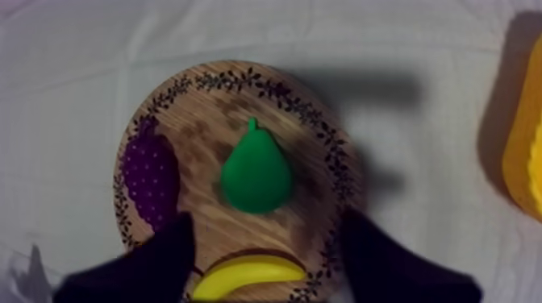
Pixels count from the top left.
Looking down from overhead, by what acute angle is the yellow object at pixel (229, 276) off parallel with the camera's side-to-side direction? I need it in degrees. 20
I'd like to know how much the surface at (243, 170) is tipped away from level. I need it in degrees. 16
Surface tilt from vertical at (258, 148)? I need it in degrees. 53
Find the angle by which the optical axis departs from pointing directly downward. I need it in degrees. 16
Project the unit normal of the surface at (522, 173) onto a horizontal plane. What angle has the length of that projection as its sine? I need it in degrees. 77
